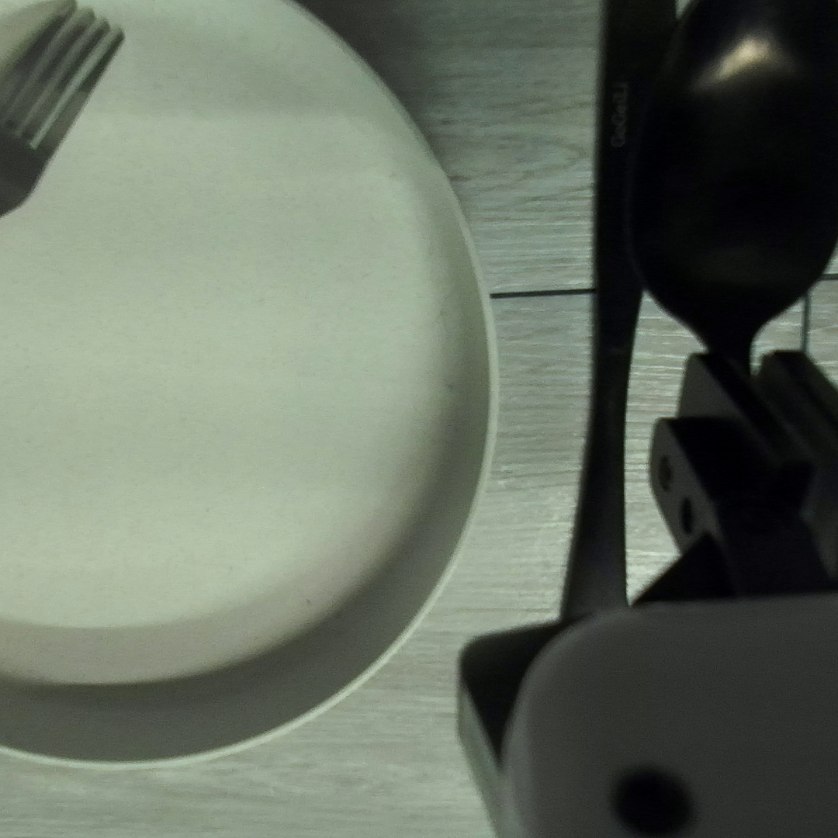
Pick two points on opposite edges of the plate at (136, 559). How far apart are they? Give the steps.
True size ≈ 21.0 cm
Edge pixels: (86, 105), (86, 762)
Size in pixels = 762 − 105 = 657 px
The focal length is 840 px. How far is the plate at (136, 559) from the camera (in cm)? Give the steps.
Distance = focal length × true size / size in pixels = 840 × 21.0 / 657 = 26.8 cm
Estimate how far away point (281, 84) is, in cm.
24.6
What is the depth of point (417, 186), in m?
0.24
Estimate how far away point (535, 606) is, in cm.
28.0
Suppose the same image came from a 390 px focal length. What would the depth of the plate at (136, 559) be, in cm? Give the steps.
Distance = focal length × true size / size in pixels = 390 × 21.0 / 657 = 12.5 cm
